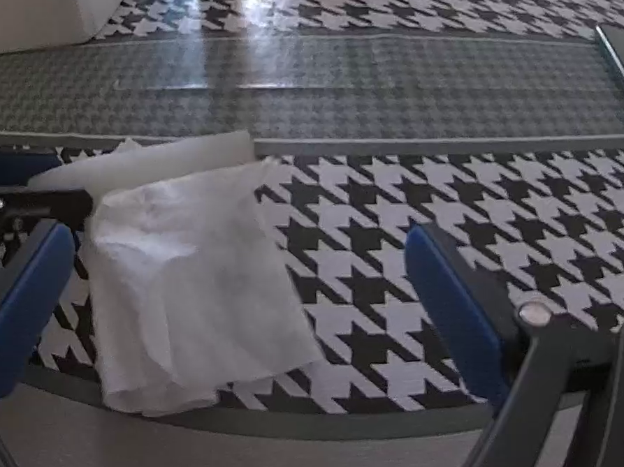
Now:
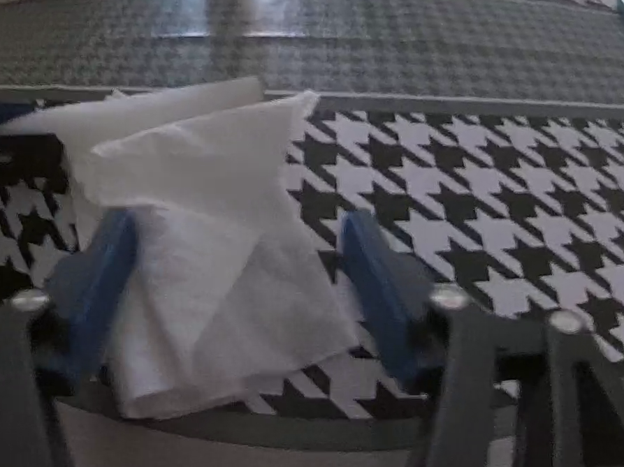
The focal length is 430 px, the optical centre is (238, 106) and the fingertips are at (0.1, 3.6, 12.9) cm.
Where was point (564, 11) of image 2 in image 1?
[538, 47]
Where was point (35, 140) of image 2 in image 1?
[70, 195]
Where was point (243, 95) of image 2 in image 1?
[236, 147]
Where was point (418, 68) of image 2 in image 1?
[395, 113]
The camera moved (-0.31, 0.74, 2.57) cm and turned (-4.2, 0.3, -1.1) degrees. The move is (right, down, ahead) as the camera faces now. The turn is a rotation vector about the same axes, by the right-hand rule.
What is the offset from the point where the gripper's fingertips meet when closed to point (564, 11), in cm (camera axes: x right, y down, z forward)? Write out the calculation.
Same point in image 1: (538, 47)
Lens distortion: too large to triangulate
Depth ≈ 21.6 cm
Right of the camera ≈ 21.3 cm
Down from the camera ≈ -6.2 cm
From the fingertips = (right, down, depth) - fingertips = (21.3, -6.2, 21.6) - (0.1, 3.6, 12.9) = (21.2, -9.8, 8.7) cm
Between the fingers? no
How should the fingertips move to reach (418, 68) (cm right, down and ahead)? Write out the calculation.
Same point in image 1: (395, 113)
Lens distortion: too large to triangulate
Depth ≈ 18.3 cm
Right of the camera ≈ 8.2 cm
Down from the camera ≈ -1.7 cm
From the fingertips = (right, down, depth) - fingertips = (8.2, -1.7, 18.3) - (0.1, 3.6, 12.9) = (8.1, -5.3, 5.4) cm
Between the fingers? no
